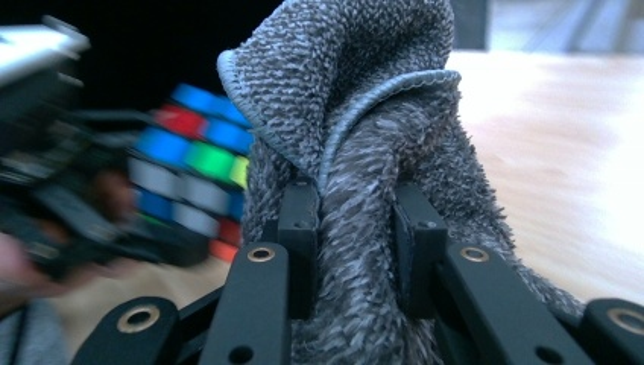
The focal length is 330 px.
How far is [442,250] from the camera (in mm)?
74

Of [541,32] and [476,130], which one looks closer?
[476,130]

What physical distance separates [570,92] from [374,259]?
1.319 ft

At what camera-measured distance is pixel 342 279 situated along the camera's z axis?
7.6cm

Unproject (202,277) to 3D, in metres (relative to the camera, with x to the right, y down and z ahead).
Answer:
(-0.102, 0.082, 0.283)

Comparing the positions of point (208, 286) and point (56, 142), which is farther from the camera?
point (208, 286)

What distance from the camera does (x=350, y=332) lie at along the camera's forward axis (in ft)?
0.232

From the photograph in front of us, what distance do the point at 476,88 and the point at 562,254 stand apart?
0.259 m

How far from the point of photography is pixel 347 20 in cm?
9.5

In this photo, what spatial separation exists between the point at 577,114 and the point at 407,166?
327 mm

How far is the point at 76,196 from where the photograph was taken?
16.3cm

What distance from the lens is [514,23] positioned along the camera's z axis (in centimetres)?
208.8

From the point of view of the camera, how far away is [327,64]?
0.093 m

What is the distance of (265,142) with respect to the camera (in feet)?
0.304

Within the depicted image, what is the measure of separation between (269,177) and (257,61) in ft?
0.105

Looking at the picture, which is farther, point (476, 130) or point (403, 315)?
point (476, 130)

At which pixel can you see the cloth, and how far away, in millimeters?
(357,114), 99 millimeters

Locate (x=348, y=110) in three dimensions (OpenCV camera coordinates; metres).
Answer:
(0.008, -0.022, 0.101)
